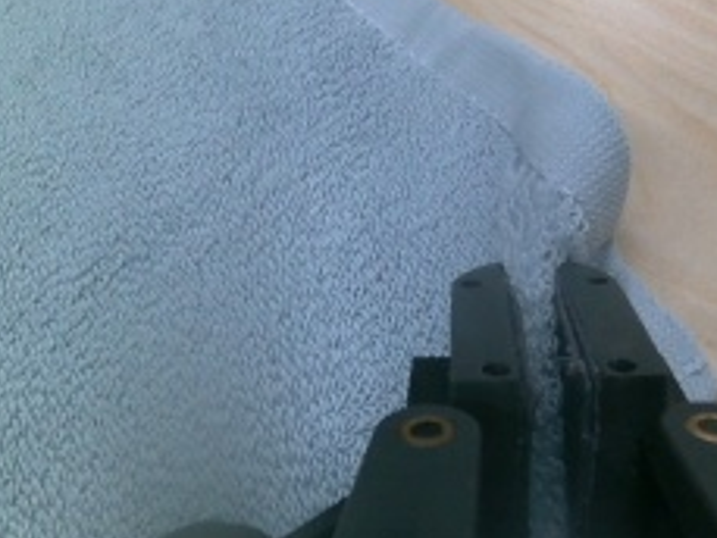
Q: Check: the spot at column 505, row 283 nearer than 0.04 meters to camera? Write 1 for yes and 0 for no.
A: 0
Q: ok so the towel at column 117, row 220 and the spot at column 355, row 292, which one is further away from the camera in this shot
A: towel at column 117, row 220
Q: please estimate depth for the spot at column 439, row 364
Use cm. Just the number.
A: 8.7
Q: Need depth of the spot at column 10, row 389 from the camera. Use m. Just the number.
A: 0.134
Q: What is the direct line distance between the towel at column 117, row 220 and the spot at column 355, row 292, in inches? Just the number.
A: 2.5
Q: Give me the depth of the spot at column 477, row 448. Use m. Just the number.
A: 0.066
